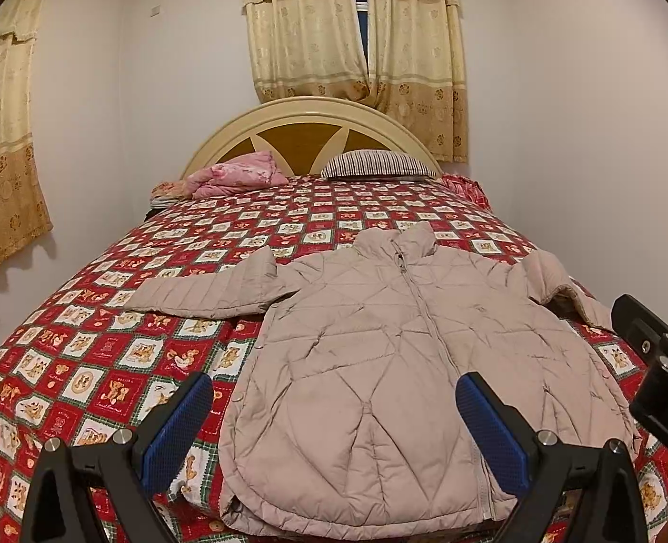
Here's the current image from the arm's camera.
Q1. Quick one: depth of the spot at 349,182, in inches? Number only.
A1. 62.9

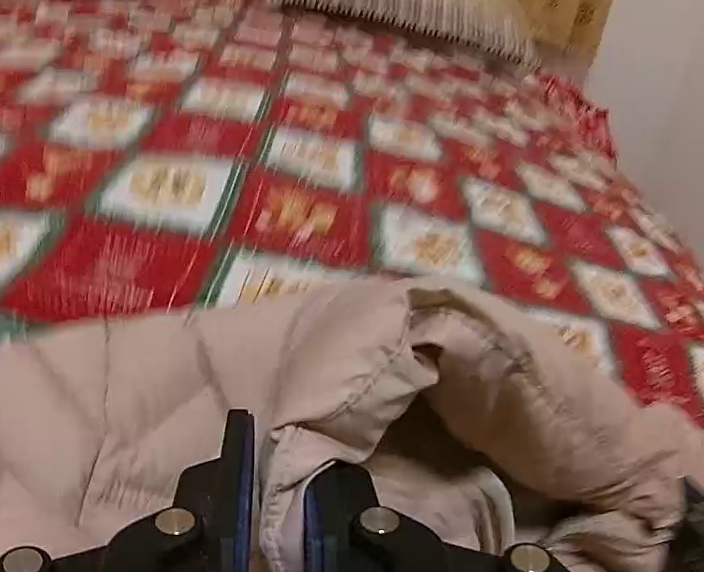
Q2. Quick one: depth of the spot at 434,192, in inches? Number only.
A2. 17.1

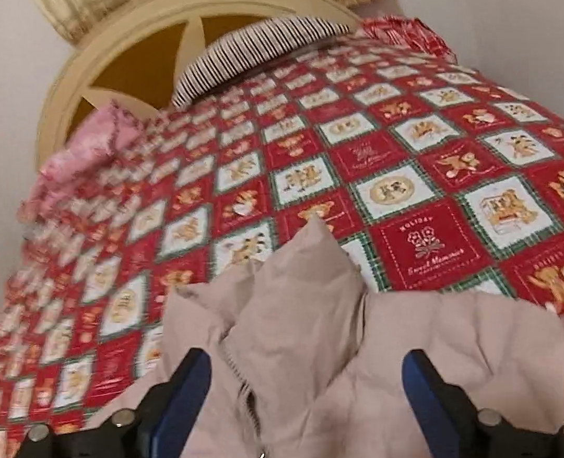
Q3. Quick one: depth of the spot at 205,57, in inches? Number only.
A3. 39.1

